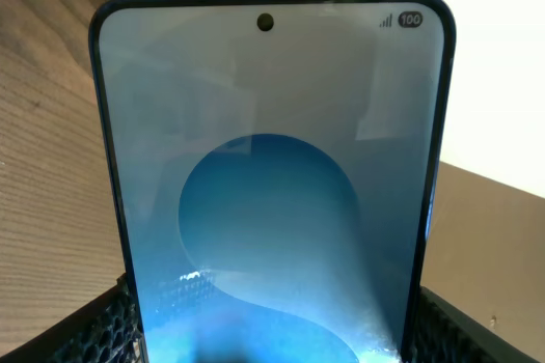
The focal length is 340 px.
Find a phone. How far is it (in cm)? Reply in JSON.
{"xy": [272, 99], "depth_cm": 7.1}
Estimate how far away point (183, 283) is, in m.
0.086
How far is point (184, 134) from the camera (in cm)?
7.4
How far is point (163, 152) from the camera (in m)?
0.076
